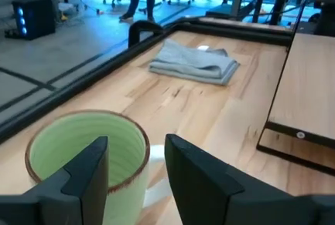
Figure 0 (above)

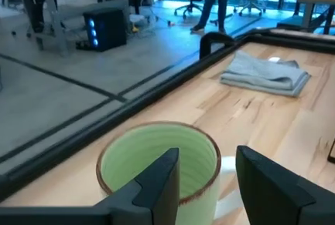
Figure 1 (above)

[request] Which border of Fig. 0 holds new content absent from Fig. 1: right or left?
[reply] Right.
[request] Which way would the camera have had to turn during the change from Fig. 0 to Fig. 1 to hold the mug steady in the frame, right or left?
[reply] Right.
